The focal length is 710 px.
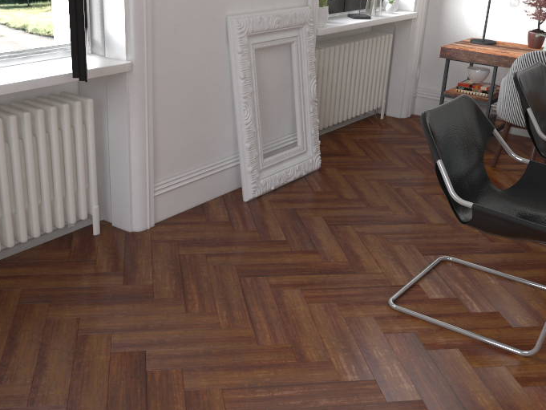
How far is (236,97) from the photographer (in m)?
4.07

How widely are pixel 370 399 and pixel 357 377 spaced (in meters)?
0.14

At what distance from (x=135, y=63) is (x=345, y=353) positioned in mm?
1710

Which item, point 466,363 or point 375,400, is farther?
point 466,363

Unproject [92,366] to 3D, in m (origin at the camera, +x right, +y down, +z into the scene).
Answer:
(-0.67, 0.60, 2.63)

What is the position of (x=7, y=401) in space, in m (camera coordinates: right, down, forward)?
(-0.91, 0.68, 2.41)

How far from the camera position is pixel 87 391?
2.49 m

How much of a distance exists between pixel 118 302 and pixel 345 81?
3067 millimetres

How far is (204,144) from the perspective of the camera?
407 centimetres

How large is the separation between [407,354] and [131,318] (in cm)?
114

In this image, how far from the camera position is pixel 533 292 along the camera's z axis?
11.0ft

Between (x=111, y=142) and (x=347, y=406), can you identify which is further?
(x=111, y=142)

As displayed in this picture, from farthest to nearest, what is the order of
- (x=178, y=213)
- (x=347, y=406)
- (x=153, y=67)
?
1. (x=178, y=213)
2. (x=153, y=67)
3. (x=347, y=406)

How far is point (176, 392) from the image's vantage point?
2.51m

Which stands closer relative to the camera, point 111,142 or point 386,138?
point 111,142

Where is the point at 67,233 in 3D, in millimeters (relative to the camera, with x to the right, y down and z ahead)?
(-1075, 151, 3696)

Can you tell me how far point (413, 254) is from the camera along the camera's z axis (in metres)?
3.68

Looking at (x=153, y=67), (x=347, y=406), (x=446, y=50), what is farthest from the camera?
(x=446, y=50)

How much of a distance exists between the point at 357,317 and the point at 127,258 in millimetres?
1168

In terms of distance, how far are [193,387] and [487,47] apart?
12.7 ft

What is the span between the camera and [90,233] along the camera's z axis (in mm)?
3709

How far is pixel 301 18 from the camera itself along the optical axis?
4.45 metres

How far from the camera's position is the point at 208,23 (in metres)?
3.84
